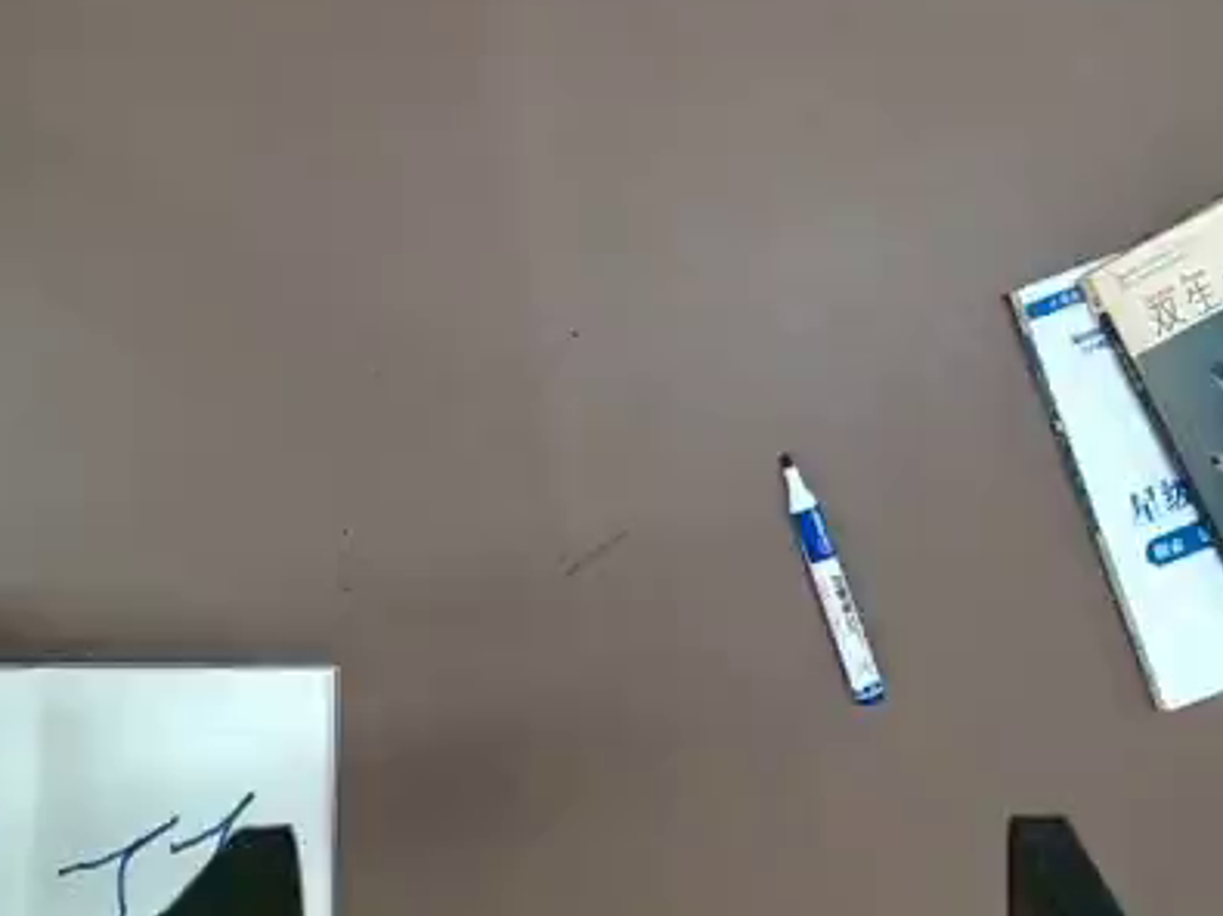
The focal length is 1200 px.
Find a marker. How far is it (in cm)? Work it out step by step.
Position in the image: (831, 583)
Endpoints: (787, 457), (871, 700)
Span in the image = sqrt((871 - 787)^2 + (700 - 457)^2) = 257 px
True span ≈ 13.3 cm
Depth = focal length * true span / span in the image = 1200 * 13.3 / 257 = 62.1 cm
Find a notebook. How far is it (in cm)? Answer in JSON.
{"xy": [20, 837], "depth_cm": 59.4}
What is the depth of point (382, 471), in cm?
61.8
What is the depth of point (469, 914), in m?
0.616
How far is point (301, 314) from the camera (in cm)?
61.6
